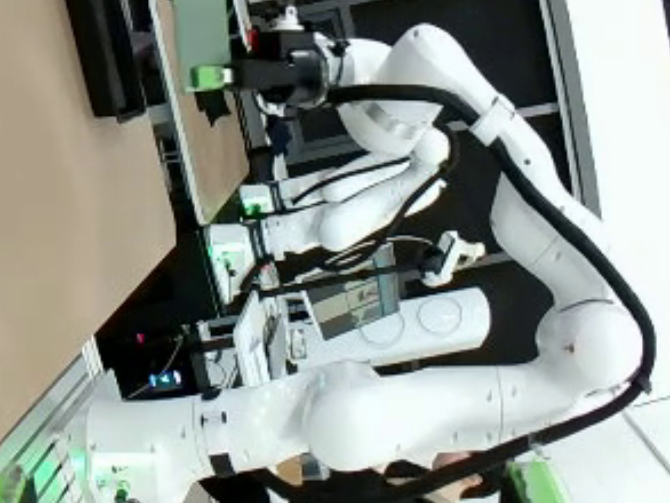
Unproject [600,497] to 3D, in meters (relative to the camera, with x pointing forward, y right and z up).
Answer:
(4.193, 1.443, -1.315)

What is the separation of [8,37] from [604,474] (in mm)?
4385

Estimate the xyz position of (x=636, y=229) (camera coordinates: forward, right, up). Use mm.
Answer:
(4887, 1862, 134)

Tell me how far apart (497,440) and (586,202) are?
425.9 cm

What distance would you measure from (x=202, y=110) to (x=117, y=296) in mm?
1418

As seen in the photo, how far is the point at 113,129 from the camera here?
0.953 m

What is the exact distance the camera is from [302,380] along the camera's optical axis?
1.047 meters

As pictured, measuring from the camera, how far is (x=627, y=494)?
4136 millimetres

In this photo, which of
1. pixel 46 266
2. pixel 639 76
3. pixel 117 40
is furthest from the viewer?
pixel 639 76

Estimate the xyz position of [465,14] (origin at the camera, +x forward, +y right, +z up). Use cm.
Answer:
(486.4, 80.3, 143.2)

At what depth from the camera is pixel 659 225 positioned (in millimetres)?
4883

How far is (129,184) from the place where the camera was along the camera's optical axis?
3.167ft

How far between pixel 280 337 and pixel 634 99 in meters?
3.032

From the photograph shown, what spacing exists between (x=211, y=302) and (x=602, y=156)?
134.01 inches

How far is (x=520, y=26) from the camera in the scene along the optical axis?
4874 millimetres

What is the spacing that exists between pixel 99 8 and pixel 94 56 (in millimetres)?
88

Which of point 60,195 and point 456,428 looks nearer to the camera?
point 60,195

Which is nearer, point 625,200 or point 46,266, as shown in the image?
point 46,266

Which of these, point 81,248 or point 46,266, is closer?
point 46,266

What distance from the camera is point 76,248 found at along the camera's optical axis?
2.449 feet

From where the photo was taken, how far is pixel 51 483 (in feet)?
2.869

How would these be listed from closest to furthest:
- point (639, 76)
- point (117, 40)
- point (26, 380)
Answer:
point (26, 380)
point (117, 40)
point (639, 76)

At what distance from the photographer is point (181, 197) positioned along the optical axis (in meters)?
1.965
